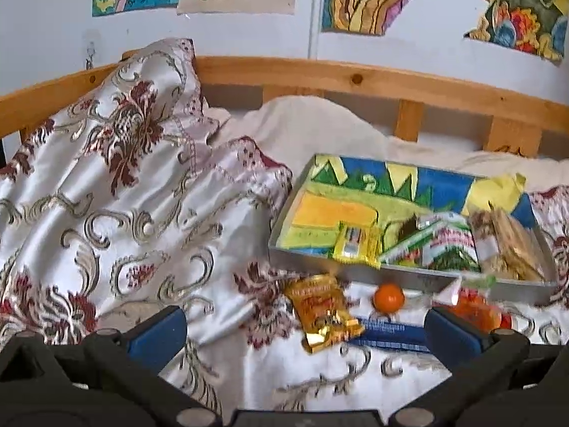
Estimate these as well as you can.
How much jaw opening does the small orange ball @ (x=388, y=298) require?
Roughly 0.035 meters.
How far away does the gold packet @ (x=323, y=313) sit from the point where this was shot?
Roughly 0.364 meters.
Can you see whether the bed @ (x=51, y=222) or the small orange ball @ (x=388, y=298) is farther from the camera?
The small orange ball.
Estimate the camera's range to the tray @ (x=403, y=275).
Roughly 0.397 meters.
